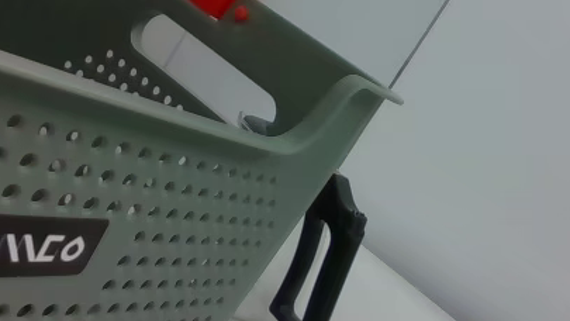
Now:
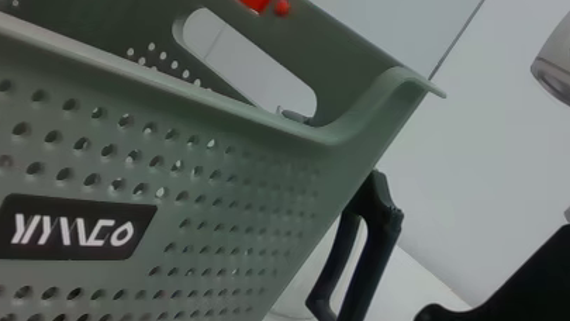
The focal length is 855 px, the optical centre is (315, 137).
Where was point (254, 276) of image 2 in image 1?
[212, 286]
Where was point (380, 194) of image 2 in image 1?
[343, 199]
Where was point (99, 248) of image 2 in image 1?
[49, 264]
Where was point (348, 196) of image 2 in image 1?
[307, 203]
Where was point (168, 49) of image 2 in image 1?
[126, 57]
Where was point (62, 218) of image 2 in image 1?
[9, 235]
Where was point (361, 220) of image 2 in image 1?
[323, 225]
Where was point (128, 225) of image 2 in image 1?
[79, 240]
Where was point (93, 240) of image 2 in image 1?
[42, 255]
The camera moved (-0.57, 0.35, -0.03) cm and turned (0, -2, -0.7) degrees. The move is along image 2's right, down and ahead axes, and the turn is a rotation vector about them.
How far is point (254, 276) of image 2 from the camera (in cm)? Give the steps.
Same point in image 1: (212, 286)
Lens distortion: small
Corrected for the turn = (212, 286) rotated by (0, 2, 0.7) degrees = (240, 284)
Disparity in x = 240 − 254 = -14 px
Pixels from centre = 240 − 315 = -75 px
Depth = (focal length × move right − pixels from centre × move ahead) / disparity = (855 × (-0.57) − (-75) × (-0.03)) / (-14) = (-487.35 − 2.25) / (-14) = -489.6 / (-14) = 35.0 cm
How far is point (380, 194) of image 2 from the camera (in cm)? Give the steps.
Same point in image 1: (343, 199)
Lens distortion: small
Corrected for the turn = (343, 199) rotated by (0, 2, 0.7) degrees = (372, 200)
Disparity in x = 372 − 380 = -8 px, too small to triangulate
Depth ≈ 54.9 cm
